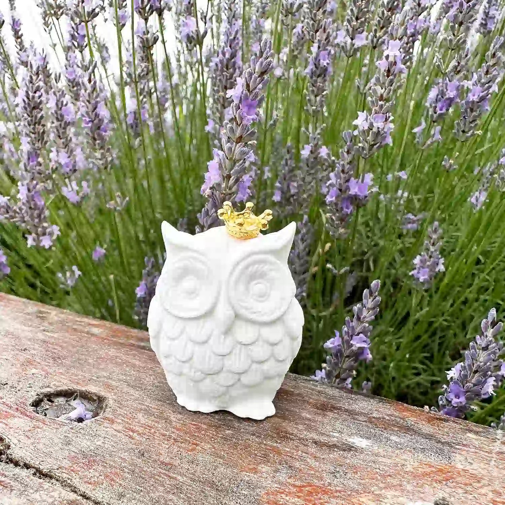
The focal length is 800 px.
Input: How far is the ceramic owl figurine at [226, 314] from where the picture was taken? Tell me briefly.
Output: The depth of the ceramic owl figurine at [226, 314] is 284 mm.
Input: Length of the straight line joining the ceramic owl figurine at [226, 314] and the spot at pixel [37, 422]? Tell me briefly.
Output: The ceramic owl figurine at [226, 314] and the spot at pixel [37, 422] are 80 mm apart.
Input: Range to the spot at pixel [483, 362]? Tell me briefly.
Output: The camera sees the spot at pixel [483, 362] at a depth of 312 mm.
